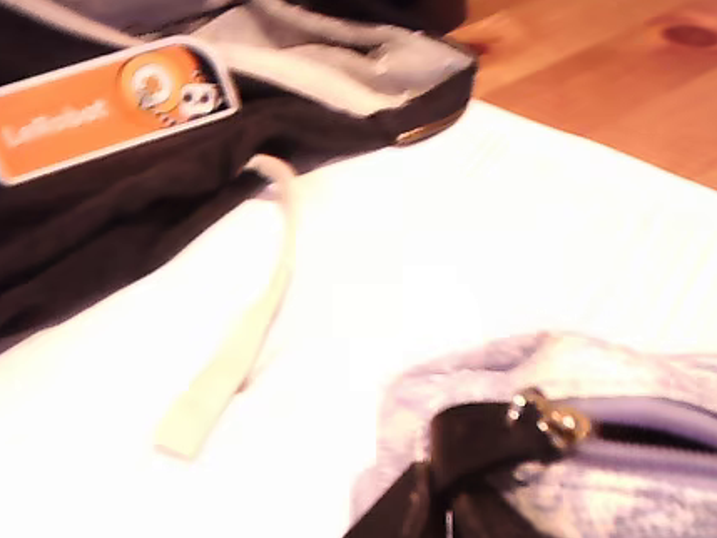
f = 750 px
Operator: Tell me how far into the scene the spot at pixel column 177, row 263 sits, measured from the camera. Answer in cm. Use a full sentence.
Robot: The spot at pixel column 177, row 263 lies at roughly 29.1 centimeters from the camera.
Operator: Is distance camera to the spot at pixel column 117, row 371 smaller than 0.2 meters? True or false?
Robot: False.
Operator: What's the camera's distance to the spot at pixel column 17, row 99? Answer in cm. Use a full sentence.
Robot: The distance from the camera to the spot at pixel column 17, row 99 is 31.2 centimeters.
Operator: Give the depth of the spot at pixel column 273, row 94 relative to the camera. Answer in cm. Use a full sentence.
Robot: The spot at pixel column 273, row 94 has a depth from the camera of 33.6 centimeters.
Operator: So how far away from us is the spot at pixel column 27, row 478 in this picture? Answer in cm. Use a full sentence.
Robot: The z-distance from the camera to the spot at pixel column 27, row 478 is 23.8 centimeters.
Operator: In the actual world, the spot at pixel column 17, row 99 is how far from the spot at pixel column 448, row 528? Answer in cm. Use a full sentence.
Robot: The spot at pixel column 17, row 99 and the spot at pixel column 448, row 528 are 26.8 centimeters apart.
